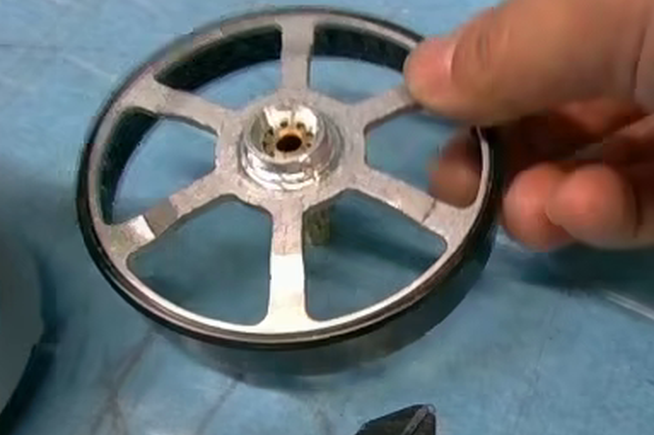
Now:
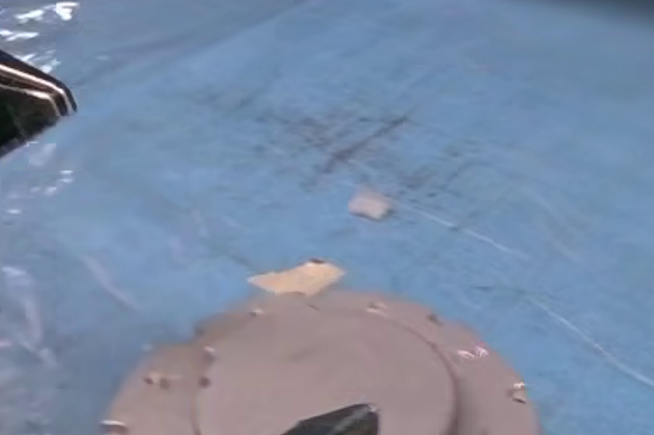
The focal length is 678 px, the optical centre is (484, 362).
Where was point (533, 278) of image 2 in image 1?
[74, 27]
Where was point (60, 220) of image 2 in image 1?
out of view
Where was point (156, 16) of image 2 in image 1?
out of view
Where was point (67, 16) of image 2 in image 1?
out of view
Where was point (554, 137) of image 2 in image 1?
out of view
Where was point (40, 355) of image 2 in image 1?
out of view
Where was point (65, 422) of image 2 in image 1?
out of view
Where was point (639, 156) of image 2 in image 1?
out of view
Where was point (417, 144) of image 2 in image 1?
out of view
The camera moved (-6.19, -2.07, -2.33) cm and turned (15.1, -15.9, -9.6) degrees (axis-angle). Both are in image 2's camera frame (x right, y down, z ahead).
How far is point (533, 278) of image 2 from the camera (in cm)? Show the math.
In image 1: (74, 27)
Lens distortion: too large to triangulate
Depth by eye ≈ 25.1 cm
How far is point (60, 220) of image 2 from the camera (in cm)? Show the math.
In image 1: out of view, so can't triangulate
Depth by eye ≈ 29.2 cm
